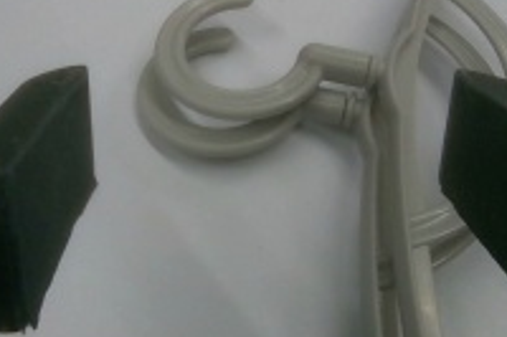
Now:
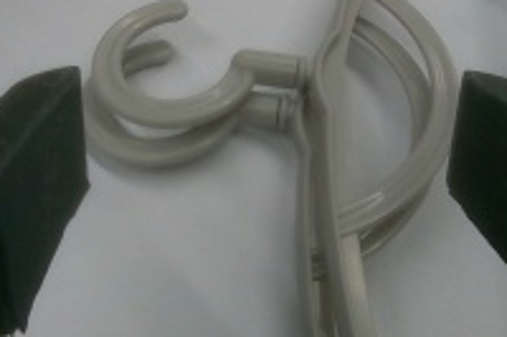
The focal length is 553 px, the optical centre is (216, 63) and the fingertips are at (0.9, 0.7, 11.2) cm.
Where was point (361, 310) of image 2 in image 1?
[430, 325]
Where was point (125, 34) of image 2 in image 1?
[190, 17]
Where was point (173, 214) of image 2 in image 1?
[231, 207]
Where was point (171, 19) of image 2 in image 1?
[236, 5]
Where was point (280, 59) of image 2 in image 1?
[350, 56]
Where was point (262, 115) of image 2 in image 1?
[327, 112]
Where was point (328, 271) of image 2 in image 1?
[396, 281]
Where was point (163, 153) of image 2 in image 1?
[224, 144]
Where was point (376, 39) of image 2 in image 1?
[448, 40]
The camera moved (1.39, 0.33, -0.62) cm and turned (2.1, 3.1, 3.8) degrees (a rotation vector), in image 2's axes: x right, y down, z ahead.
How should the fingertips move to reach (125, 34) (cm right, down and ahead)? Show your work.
In image 1: (190, 17)
Lens distortion: small
Corrected for the turn = (190, 17) rotated by (-2.1, -3.1, -3.8) degrees = (158, 40)
Shift in x = 158 − 125 = 33 px
Pixels from centre = 158 − 216 = -58 px
Depth = (focal length × move right − pixels from centre × move ahead) / shift = (553 × 1.39 − (-58) × (-0.62)) / 33 = (768.67 − 35.96) / 33 = 732.71 / 33 = 22.2 cm
Right of the camera = (x − centre x) × depth / focal length = (125 − 216) × 22.2 / 553 = -3.7 cm
Down from the camera = (y − centre y) × depth / focal length = (34 − 63) × 22.2 / 553 = -1.2 cm
Offset = (right, down, depth) − fingertips = (-3.7, -1.2, 22.2) − (0.9, 0.7, 11.2) = (-4.6, -1.9, 11.0) cm
Would the fingertips close on that exact spot? no
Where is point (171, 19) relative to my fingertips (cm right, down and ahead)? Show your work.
In image 1: (236, 5)
Lens distortion: small
Corrected for the turn = (236, 5) rotated by (-2.1, -3.1, -3.8) degrees = (203, 25)
Shift in x = 203 − 171 = 32 px
Pixels from centre = 203 − 216 = -13 px
Depth = (focal length × move right − pixels from centre × move ahead) / shift = (553 × 1.39 − (-13) × (-0.62)) / 32 = (768.67 − 8.06) / 32 = 760.61 / 32 = 23.8 cm
Right of the camera = (x − centre x) × depth / focal length = (171 − 216) × 23.8 / 553 = -1.9 cm
Down from the camera = (y − centre y) × depth / focal length = (19 − 63) × 23.8 / 553 = -1.9 cm
Offset = (right, down, depth) − fingertips = (-1.9, -1.9, 23.8) − (0.9, 0.7, 11.2) = (-2.8, -2.6, 12.6) cm
Would the fingertips close on that exact spot? no
